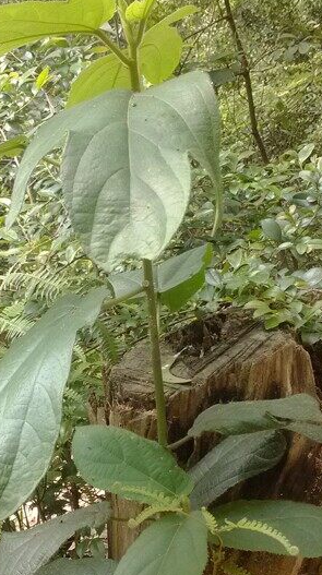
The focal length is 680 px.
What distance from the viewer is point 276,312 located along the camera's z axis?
4.03ft

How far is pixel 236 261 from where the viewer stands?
4.53ft

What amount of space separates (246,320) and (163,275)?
332mm

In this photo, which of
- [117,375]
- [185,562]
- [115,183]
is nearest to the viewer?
[115,183]

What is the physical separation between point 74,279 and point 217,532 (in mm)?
689

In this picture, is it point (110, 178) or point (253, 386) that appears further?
point (253, 386)

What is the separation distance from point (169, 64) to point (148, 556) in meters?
0.63

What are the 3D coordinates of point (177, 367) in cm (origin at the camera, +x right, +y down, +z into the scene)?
(3, 14, 121)

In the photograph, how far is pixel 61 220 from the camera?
167 cm

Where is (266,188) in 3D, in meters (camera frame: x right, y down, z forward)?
(0.25, -0.23, 1.67)

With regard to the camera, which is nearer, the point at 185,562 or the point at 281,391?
the point at 185,562

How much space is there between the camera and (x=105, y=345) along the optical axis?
4.29 ft

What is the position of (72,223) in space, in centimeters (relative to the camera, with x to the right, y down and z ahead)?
(-7, -5, 58)

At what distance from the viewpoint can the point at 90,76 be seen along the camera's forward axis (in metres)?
0.88

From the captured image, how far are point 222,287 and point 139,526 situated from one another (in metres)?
0.48

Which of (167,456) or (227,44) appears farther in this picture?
(227,44)

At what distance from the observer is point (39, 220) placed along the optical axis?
1.73 metres

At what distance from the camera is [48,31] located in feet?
2.52

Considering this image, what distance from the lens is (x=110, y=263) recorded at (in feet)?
1.85

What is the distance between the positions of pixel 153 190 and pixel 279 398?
2.09ft

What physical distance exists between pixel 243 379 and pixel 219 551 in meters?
0.29

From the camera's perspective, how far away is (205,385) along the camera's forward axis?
115cm

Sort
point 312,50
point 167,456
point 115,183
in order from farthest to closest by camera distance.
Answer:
1. point 312,50
2. point 167,456
3. point 115,183
